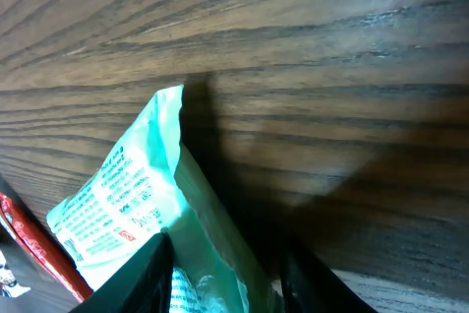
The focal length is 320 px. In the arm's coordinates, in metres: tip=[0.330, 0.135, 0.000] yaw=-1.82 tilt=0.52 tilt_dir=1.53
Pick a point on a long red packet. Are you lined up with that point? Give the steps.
Long red packet: at (24, 230)
Spot straight below the gripper: (229, 251)
Gap right in the image ≈ -0.158 m
Gap up in the image ≈ -0.081 m (measured in the arm's xy plane; from this camera angle, the point appears above the landing spot)
Image right, in the arm's axes = (cos(yaw), sin(yaw)) = (cos(-1.82), sin(-1.82)) = (-0.247, -0.969)
Image up, in the arm's axes = (-sin(yaw), cos(yaw)) = (0.969, -0.247)
Move = gap right × image right + gap up × image up = -0.158 × (-0.247, -0.969) + (-0.081) × (0.969, -0.247) = (-0.039, 0.173) m
New position = tip + move = (0.330, 0.135) + (-0.039, 0.173) = (0.291, 0.308) m
Distance to move = √((-0.039)² + 0.173²) = 0.177 m
Lined up (within 0.02 m)? 0.177 ≥ 0.02, so no
